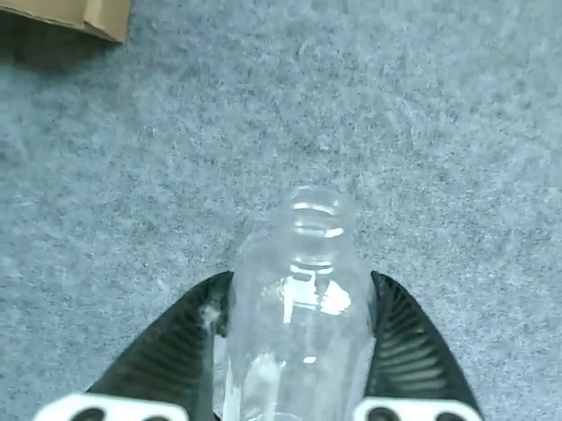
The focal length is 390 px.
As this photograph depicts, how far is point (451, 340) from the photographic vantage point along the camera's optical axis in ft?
0.845

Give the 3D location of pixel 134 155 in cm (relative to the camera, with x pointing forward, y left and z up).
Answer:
(21.4, 8.5, 3.0)

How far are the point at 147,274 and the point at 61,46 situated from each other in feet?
0.420

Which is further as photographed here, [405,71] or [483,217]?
[483,217]

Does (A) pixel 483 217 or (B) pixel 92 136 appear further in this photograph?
(A) pixel 483 217

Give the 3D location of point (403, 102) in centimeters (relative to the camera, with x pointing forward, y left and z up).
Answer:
(21.9, -6.2, 6.0)

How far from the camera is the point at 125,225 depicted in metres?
0.223

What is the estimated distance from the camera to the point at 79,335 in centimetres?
23.6

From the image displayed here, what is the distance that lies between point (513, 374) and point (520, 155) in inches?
5.83

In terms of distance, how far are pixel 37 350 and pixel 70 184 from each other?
0.343 ft

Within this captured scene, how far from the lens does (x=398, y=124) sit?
222 mm

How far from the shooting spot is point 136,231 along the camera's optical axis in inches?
8.84

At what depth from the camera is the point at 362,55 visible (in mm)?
212

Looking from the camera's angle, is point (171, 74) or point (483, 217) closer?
point (171, 74)

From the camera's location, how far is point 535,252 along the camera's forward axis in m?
0.246

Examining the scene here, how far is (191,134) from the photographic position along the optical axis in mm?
214

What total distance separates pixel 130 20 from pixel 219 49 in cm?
4.6

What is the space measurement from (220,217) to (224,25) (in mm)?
101

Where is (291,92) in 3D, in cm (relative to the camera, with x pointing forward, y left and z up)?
(21.3, 0.0, 6.4)

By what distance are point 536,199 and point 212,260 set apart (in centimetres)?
19.7

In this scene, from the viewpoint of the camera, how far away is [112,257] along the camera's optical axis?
0.744 ft
